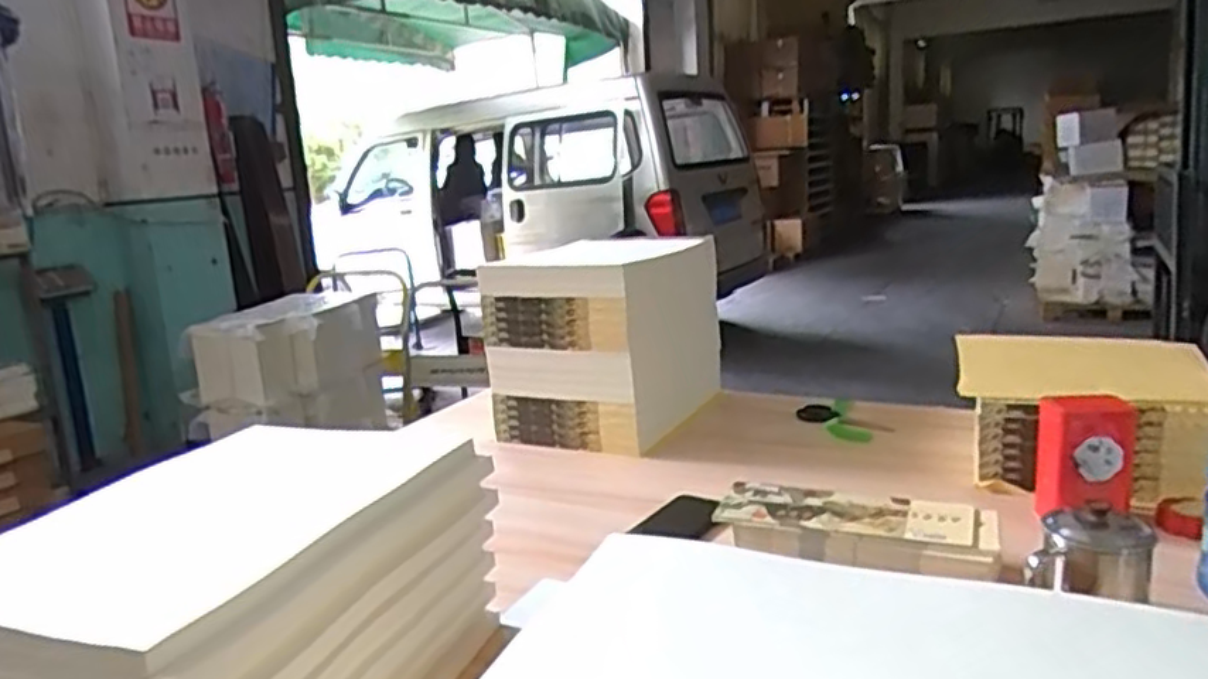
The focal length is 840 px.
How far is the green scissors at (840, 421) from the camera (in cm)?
135.8
